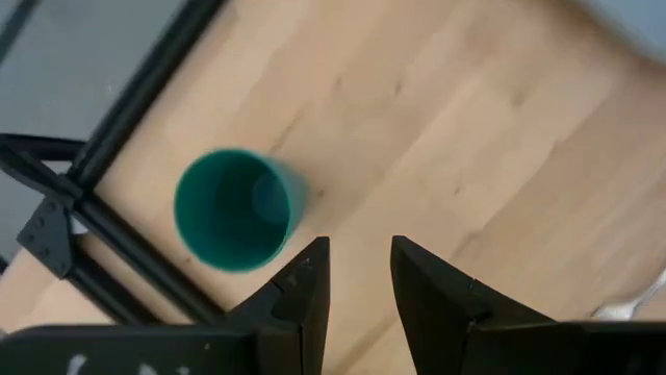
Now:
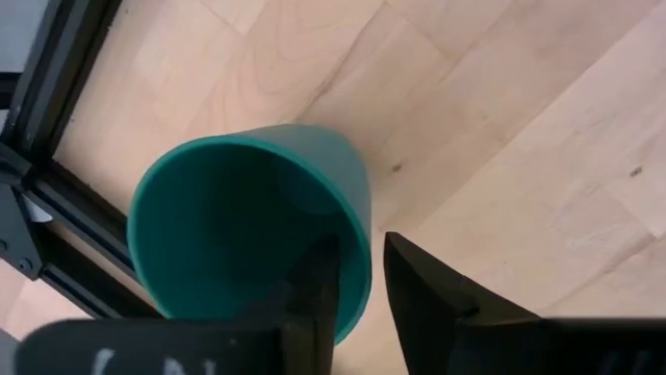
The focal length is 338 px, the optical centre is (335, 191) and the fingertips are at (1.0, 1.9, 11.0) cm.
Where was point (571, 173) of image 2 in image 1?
[422, 193]
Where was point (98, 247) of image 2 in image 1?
[119, 252]
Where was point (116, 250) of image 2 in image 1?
[133, 255]
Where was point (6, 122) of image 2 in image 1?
[72, 165]
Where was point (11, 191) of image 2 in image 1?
[63, 210]
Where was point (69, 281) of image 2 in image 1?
[88, 280]
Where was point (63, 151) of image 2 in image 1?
[102, 187]
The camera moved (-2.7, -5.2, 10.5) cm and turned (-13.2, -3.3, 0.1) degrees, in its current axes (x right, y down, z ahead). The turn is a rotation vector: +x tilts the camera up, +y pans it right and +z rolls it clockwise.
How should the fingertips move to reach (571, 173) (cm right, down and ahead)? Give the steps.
Match in image 1: (422, 193)
Lens distortion: small
Corrected for the turn = (422, 193) rotated by (13.2, 3.3, -0.1) degrees = (446, 113)
Parallax in x = 446 - 571 = -125 px
Pixels from centre = 446 - 335 = 111 px
Depth = (focal length · move right - pixels from centre · move ahead) / parallax = (338 · (-2.7) - 111 · 10.5) / (-125) = (-912.6 - 1165.5) / (-125) = -2078.1 / (-125) = 16.6 cm
Right of the camera = (x - centre x) · depth / focal length = (571 - 335) · 16.6 / 338 = 11.6 cm
Down from the camera = (y - centre y) · depth / focal length = (173 - 191) · 16.6 / 338 = -0.9 cm
From the fingertips = (right, down, depth) - fingertips = (11.6, -0.9, 16.6) - (1.0, 1.9, 11.0) = (10.6, -2.8, 5.6) cm
If I closed now, would that point be between the fingertips? no
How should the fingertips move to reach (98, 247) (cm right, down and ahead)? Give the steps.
Match in image 1: (119, 252)
Lens distortion: small
Corrected for the turn = (119, 252) rotated by (13.2, 3.3, -0.1) degrees = (148, 173)
Parallax in y = 173 - 247 = -74 px
Pixels from centre = 173 - 191 = -18 px
Depth = (focal length · move down - pixels from centre · move ahead) / parallax = (338 · (-5.2) - (-18) · 10.5) / (-74) = (-1757.6 - (-189)) / (-74) = -1568.6 / (-74) = 21.2 cm
Right of the camera ≈ -15.1 cm
Down from the camera ≈ 3.6 cm
From the fingertips = (right, down, depth) - fingertips = (-15.1, 3.6, 21.2) - (1.0, 1.9, 11.0) = (-16.1, 1.7, 10.2) cm
If I closed now, would that point be between the fingertips? no
